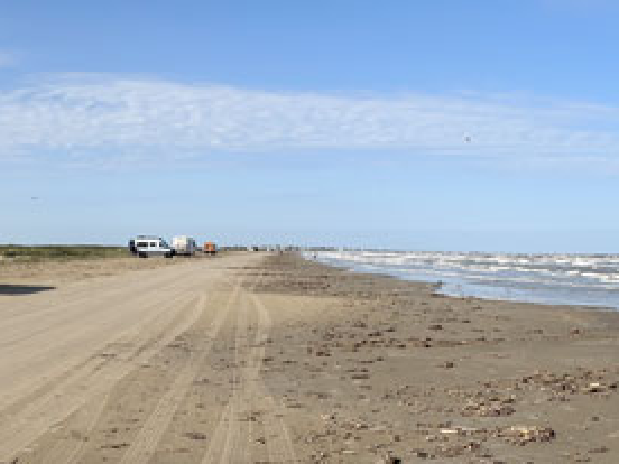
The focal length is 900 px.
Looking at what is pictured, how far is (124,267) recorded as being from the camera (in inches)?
2160

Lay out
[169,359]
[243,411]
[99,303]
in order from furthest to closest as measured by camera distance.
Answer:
[99,303] > [169,359] > [243,411]

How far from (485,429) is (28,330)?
9.89 metres

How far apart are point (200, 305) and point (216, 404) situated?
46.1ft

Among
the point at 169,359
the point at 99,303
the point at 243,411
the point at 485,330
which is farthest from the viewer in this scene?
the point at 99,303

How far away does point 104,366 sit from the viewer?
11747 mm

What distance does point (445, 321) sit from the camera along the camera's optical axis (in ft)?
67.5

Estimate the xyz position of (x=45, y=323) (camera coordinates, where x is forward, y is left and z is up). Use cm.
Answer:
(1708, 518, -182)

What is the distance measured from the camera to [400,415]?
9134 millimetres

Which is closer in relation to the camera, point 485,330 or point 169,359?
point 169,359

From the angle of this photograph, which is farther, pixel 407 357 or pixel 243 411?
pixel 407 357

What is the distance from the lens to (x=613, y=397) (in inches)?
399

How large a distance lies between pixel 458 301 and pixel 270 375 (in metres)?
16.9

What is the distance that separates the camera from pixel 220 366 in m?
12.4

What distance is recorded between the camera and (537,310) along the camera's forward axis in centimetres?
2425

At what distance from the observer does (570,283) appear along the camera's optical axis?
1655 inches

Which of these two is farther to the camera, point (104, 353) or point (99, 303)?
point (99, 303)

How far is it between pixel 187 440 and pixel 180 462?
790 mm

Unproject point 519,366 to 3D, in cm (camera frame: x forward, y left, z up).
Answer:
(1294, -292, -194)

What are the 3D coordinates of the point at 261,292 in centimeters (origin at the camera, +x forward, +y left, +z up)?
(3105, 175, -216)

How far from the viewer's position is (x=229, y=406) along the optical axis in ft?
30.7

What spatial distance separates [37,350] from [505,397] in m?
6.85

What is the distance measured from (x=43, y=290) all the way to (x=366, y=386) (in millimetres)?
19926
